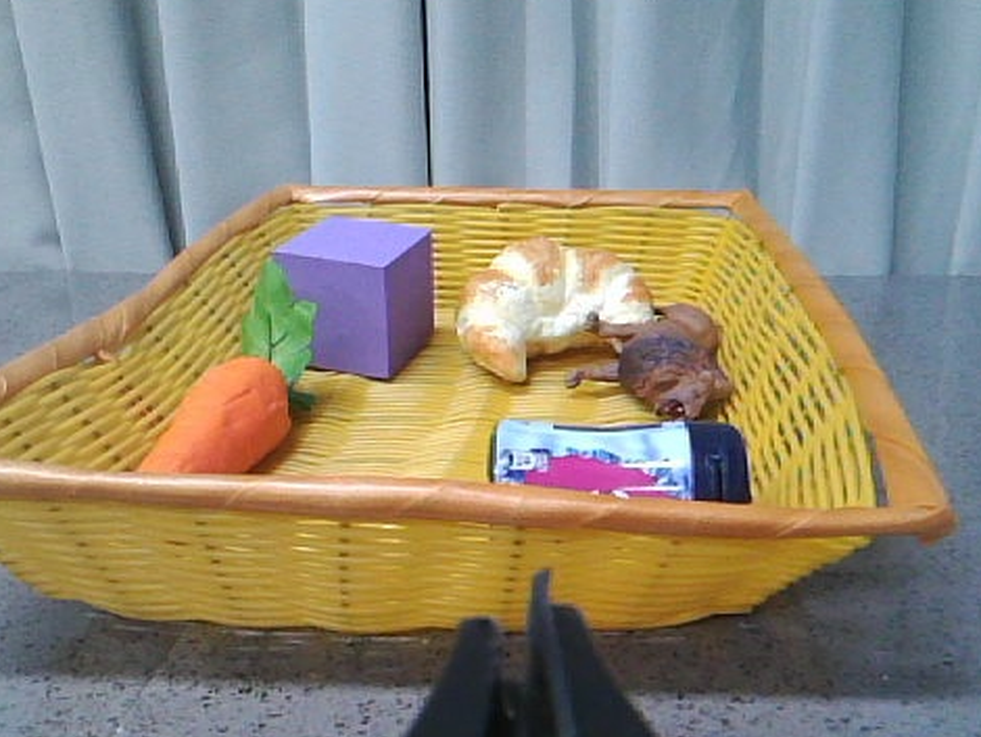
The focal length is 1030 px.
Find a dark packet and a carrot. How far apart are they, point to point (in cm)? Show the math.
Dark packet: pixel (625, 460), depth ≈ 31.0 cm
Carrot: pixel (222, 422), depth ≈ 38.4 cm
Gap across the image ≈ 14.2 cm
Depth gap = 38.4 - 31.0 = 7.4 cm
Distance = √(gap across the image² + depth gap²) = √(14.2² + 7.4²) = 16.0 cm
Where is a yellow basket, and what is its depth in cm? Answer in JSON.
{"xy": [408, 541], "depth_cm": 26.5}
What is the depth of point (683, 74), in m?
0.71
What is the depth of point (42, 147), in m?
0.75
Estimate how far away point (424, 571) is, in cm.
27.5
